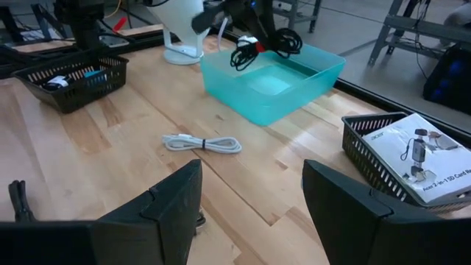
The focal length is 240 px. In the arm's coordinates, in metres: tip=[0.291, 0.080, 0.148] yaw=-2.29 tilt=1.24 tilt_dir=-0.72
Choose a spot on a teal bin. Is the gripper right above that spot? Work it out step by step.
Teal bin: pixel (252, 90)
Spot straight below the gripper: below the picture
Gap right in the picture ≈ 0.018 m
Gap up in the picture ≈ 0.262 m
Picture right, in the arm's axes = (cos(yaw), sin(yaw)) = (cos(-2.29), sin(-2.29)) = (-0.659, -0.752)
Picture up, in the arm's axes = (-sin(yaw), cos(yaw)) = (0.752, -0.659)
Move = gap right × picture right + gap up × picture up = 0.018 × (-0.659, -0.752) + 0.262 × (0.752, -0.659) = (0.185, -0.186) m
New position = tip + move = (0.291, 0.080) + (0.185, -0.186) = (0.476, -0.106) m
Length of the move = √(0.185² + (-0.186)²) = 0.262 m
Lined up (within 0.02 m)? 0.262 ≥ 0.02, so no
